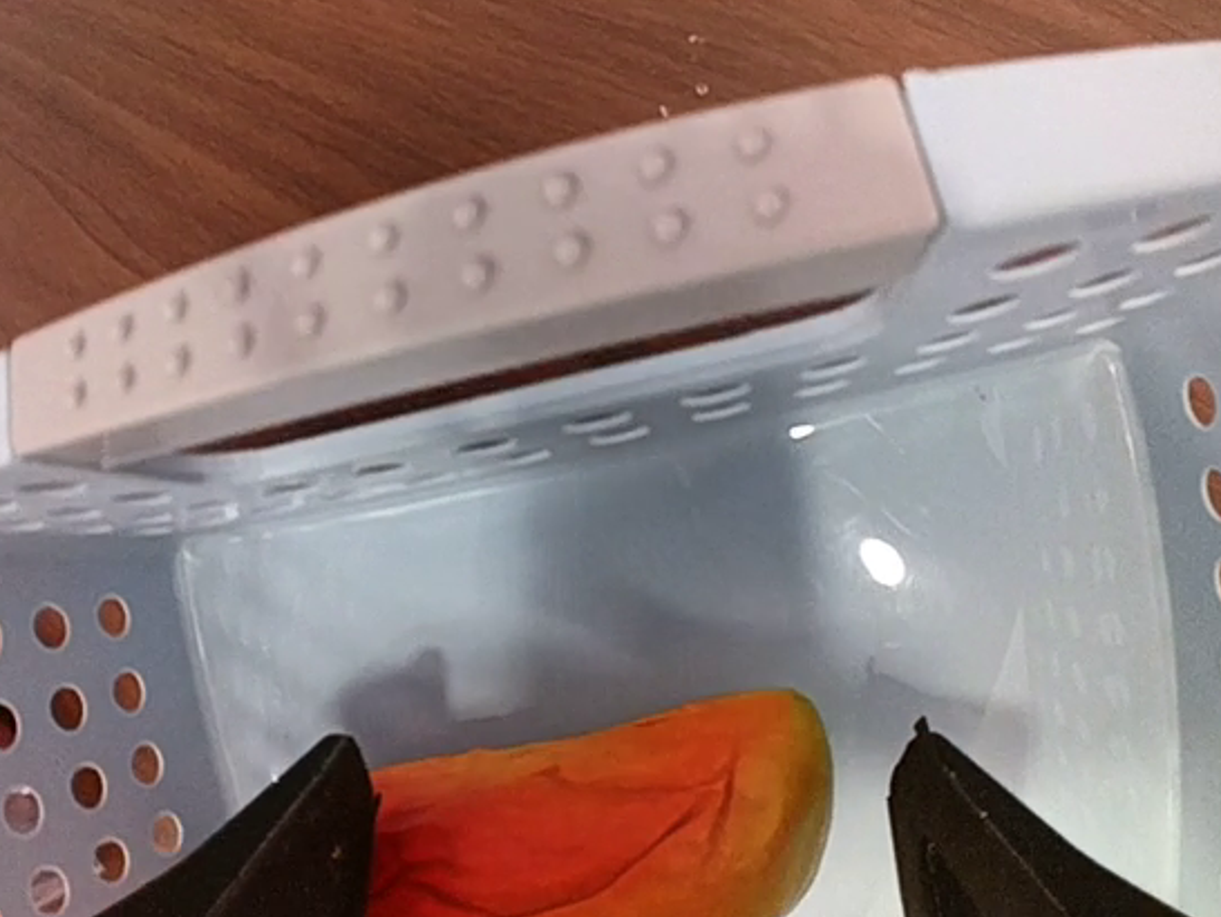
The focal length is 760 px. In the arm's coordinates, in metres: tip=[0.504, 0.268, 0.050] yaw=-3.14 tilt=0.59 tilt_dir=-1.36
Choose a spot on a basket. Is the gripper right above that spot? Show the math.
Basket: pixel (956, 443)
Spot straight below the gripper: (634, 788)
Offset right in the image ≈ 0.051 m
Offset up in the image ≈ 0.048 m
Image right, in the arm's axes = (cos(yaw), sin(yaw)) = (cos(-3.14), sin(-3.14)) = (-1.000, -0.002)
Image up, in the arm's axes = (-sin(yaw), cos(yaw)) = (0.002, -1.000)
Move = offset right × image right + offset up × image up = 0.051 × (-1.000, -0.002) + 0.048 × (0.002, -1.000) = (-0.051, -0.048) m
Target = tip + move = (0.504, 0.268) + (-0.051, -0.048) = (0.453, 0.220) m
Distance to move = √((-0.051)² + (-0.048)²) = 0.070 m
Lined up (within 0.02 m)? 0.070 ≥ 0.02, so no
